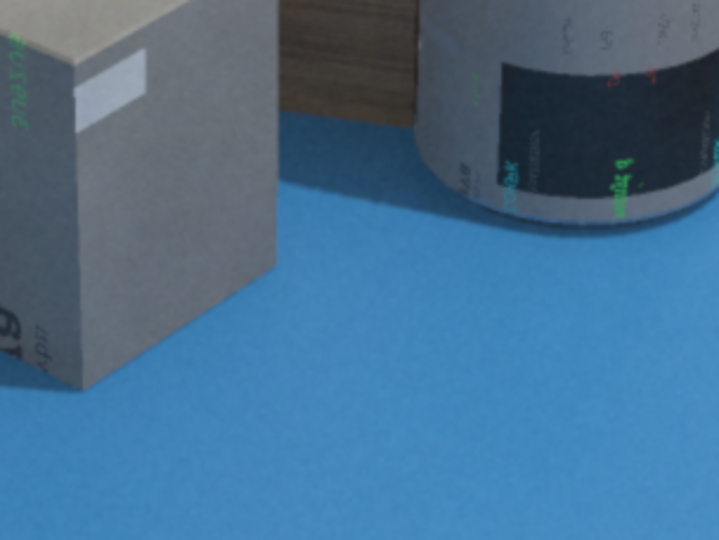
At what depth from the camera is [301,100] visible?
891 millimetres

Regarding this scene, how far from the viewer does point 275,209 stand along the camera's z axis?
82.8 centimetres

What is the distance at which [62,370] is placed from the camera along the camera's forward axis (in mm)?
796

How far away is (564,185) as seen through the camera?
2.759ft

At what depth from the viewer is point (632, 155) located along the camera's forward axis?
2.749ft
